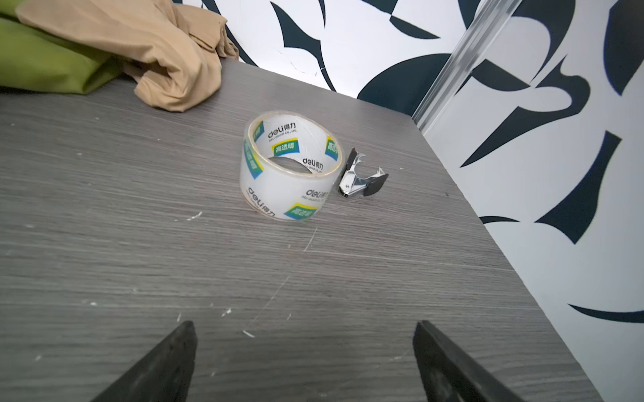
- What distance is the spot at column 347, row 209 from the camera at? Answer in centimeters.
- The distance between the lens and the spot at column 347, row 209 is 23.0 cm.
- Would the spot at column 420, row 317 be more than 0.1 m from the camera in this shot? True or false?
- True.
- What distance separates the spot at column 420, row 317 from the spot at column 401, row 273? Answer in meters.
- The spot at column 401, row 273 lies at a distance from the spot at column 420, row 317 of about 0.035 m.
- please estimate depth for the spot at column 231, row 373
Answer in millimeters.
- The distance from the camera to the spot at column 231, row 373 is 120 mm.
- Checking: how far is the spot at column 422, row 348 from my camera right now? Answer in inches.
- The spot at column 422, row 348 lies at roughly 3.5 in from the camera.
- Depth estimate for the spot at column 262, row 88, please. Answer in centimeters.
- The range from the camera to the spot at column 262, row 88 is 34.2 cm.
